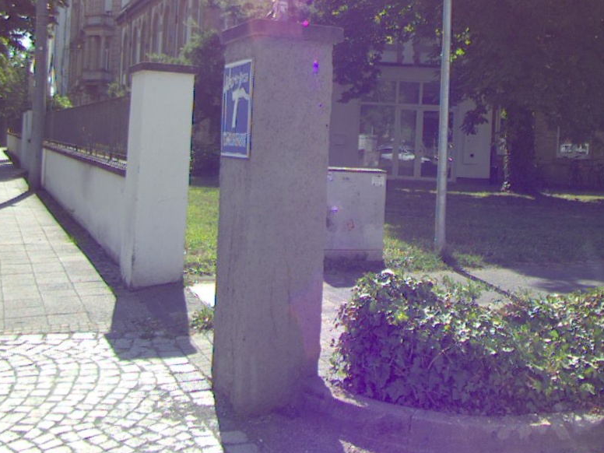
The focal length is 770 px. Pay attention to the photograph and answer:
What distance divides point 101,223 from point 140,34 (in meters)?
33.6

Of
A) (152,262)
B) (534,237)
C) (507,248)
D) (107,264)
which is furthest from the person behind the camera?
(534,237)

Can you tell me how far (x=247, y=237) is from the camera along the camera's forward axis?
156 inches

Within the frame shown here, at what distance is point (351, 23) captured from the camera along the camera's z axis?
1971 centimetres

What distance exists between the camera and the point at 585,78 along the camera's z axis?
14.1 m

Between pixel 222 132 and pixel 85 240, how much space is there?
5.73 metres

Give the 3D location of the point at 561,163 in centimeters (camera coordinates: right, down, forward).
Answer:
(925, -218, 2694)

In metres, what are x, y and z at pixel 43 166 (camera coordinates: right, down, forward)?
(-5.33, -1.20, 15.98)

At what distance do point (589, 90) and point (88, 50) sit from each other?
48515mm

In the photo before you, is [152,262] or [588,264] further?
[588,264]

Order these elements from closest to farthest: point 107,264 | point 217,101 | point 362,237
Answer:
point 217,101 < point 107,264 < point 362,237

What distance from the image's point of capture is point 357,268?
810cm

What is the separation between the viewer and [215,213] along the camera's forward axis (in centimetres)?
427

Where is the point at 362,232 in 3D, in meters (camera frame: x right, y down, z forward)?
(0.65, 0.05, 8.31)

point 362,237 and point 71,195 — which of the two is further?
point 71,195

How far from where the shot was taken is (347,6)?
19.9m

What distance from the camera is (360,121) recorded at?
27477mm

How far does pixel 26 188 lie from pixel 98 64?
4027 centimetres

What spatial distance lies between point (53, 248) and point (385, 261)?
12.3ft

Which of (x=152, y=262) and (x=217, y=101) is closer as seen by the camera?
(x=217, y=101)

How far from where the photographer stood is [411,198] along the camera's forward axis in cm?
1574

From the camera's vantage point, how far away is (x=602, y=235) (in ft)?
34.0

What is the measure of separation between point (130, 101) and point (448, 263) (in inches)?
149
